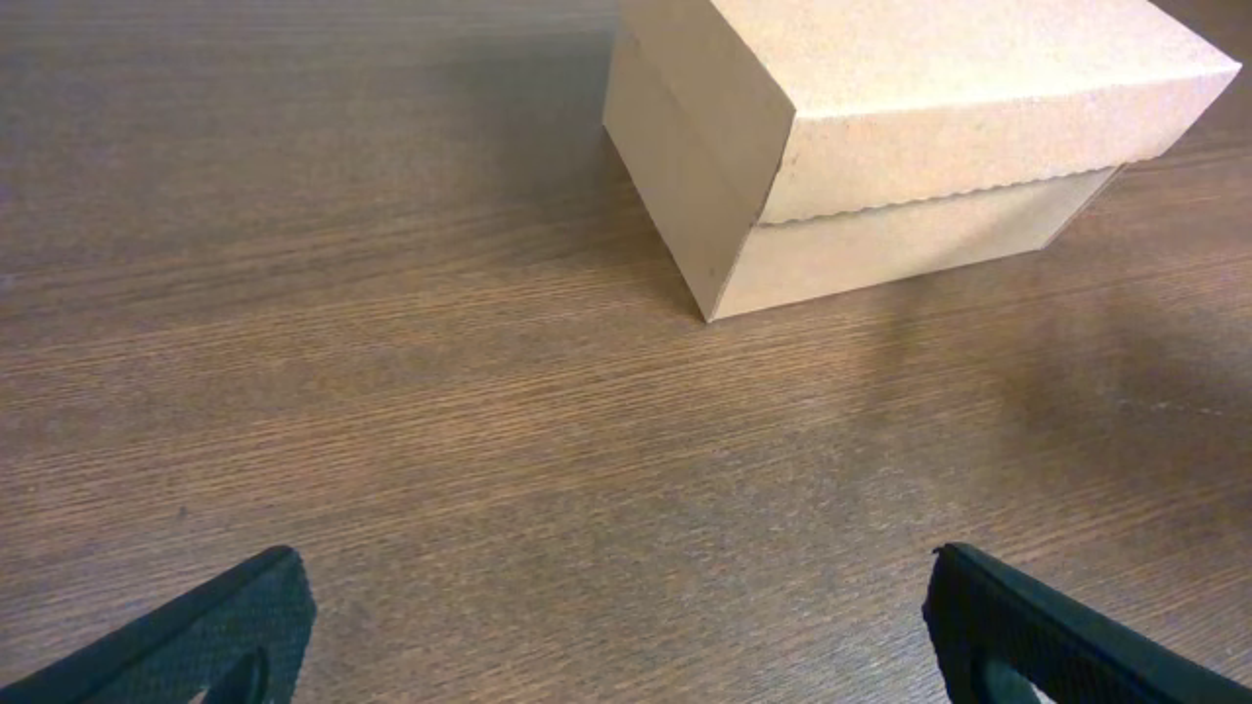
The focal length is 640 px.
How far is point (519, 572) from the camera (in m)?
0.19
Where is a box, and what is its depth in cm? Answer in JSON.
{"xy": [867, 143], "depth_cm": 19.3}
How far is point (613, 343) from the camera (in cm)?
24.7
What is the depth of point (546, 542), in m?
0.20
